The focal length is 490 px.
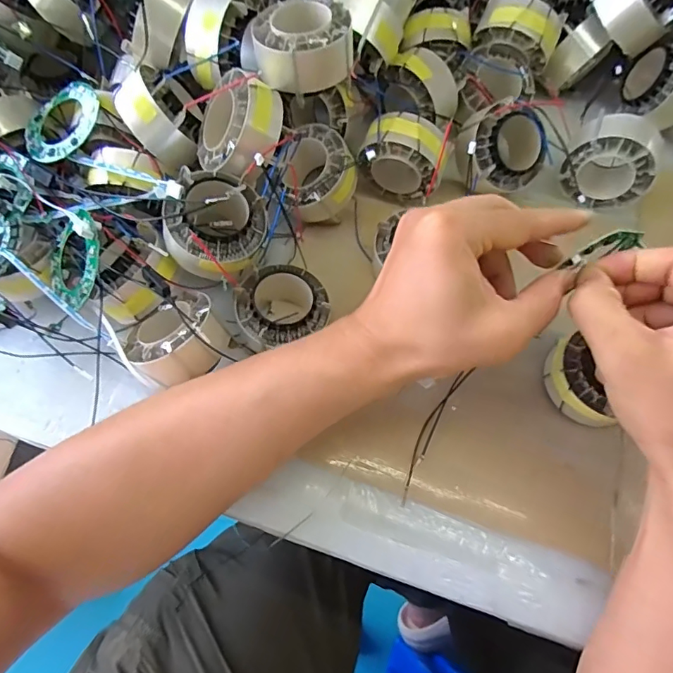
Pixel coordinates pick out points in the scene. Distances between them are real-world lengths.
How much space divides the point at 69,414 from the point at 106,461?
97 millimetres

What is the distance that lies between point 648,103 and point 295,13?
0.302 m

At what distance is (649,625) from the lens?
244mm

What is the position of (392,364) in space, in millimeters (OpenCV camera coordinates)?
(29, 16, 259)

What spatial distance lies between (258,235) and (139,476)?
173mm

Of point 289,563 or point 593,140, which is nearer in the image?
point 593,140

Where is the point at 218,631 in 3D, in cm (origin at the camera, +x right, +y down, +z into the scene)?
(-10.8, 27.1, 42.7)

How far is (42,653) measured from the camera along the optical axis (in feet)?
2.035

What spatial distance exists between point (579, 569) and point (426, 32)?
41.5cm

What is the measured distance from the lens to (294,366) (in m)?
0.262

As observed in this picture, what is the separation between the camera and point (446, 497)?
31.8cm

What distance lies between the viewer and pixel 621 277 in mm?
275

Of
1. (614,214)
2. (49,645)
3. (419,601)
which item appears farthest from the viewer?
(419,601)

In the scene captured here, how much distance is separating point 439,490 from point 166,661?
0.290m

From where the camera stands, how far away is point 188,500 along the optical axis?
0.268 meters

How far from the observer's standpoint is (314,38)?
1.045 ft

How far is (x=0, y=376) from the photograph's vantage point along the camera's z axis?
1.129 feet

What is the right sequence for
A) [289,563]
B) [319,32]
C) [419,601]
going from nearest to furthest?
[319,32] < [289,563] < [419,601]

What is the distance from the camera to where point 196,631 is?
0.424m

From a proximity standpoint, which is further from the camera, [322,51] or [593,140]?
[593,140]

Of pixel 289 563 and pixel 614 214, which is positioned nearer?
pixel 614 214

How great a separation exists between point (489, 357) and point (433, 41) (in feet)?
0.997

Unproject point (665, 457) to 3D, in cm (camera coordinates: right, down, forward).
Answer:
(16.0, 6.0, 23.9)
